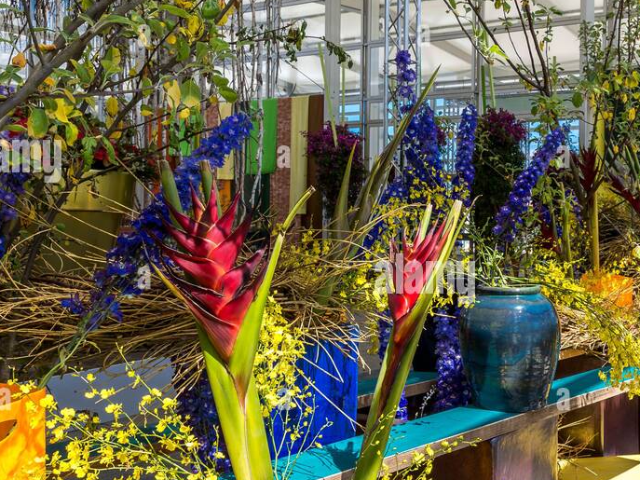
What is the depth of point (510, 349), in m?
2.09
